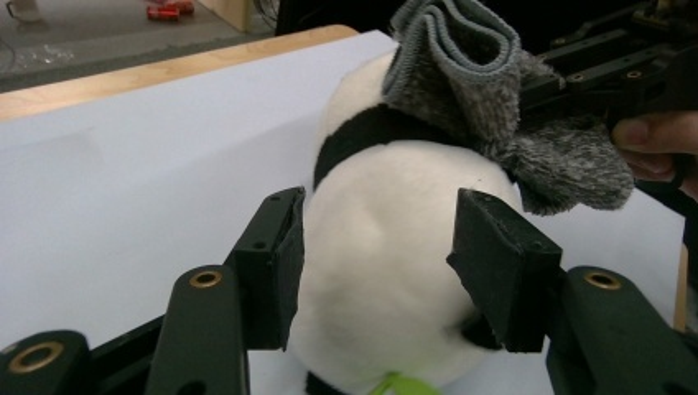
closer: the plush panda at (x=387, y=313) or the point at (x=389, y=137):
The plush panda at (x=387, y=313)
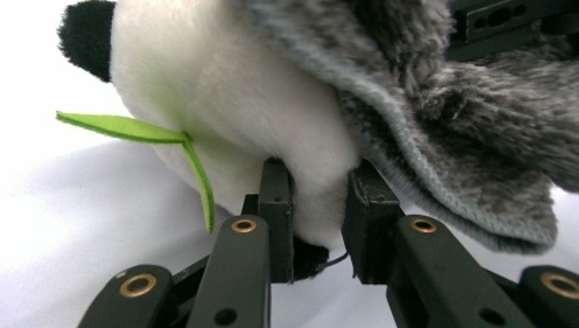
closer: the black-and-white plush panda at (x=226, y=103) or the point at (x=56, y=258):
The black-and-white plush panda at (x=226, y=103)
